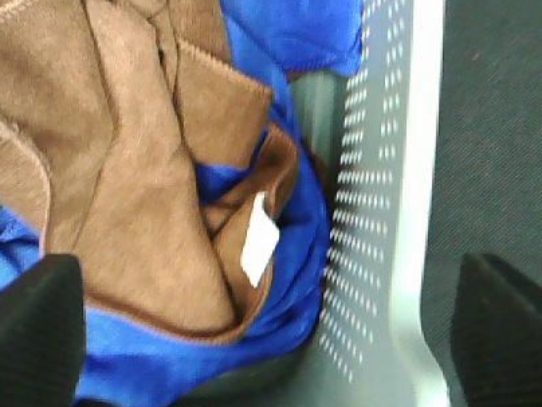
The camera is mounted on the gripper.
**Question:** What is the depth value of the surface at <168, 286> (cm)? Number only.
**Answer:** 30.4

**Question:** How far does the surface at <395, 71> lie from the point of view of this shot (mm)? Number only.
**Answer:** 266

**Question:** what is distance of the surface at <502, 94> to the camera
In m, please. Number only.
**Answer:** 0.405

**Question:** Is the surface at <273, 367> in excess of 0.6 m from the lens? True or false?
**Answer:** false

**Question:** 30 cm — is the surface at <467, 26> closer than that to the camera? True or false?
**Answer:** false

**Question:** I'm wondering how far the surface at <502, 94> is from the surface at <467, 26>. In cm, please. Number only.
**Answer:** 4.7

